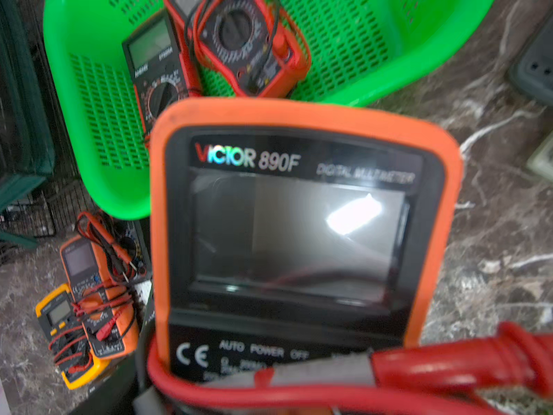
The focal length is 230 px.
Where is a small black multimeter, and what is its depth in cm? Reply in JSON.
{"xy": [163, 71], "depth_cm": 27.7}
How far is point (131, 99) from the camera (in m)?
0.309
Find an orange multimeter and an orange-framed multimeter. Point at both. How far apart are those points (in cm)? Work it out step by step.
Orange multimeter: at (103, 298), depth ≈ 32.4 cm
Orange-framed multimeter: at (303, 197), depth ≈ 5.8 cm
Gap across the image ≈ 27.4 cm
Depth gap = 32.4 - 5.8 = 26.6 cm
Distance = sqrt(gap across the image^2 + depth gap^2) = sqrt(27.4^2 + 26.6^2) = 38.2 cm
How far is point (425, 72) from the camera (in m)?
0.147
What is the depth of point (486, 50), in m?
0.212
